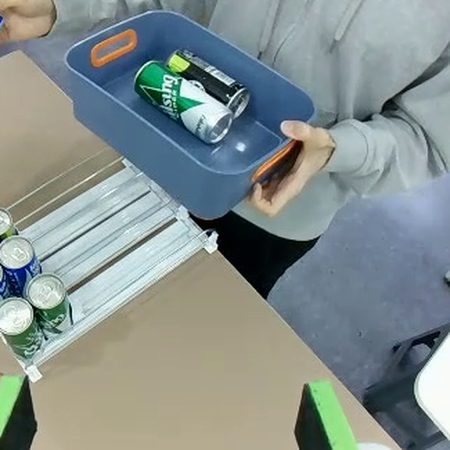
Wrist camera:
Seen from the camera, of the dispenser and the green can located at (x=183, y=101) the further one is the dispenser.
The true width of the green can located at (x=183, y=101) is 0.057 metres.
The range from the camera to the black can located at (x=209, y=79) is 0.613 metres.
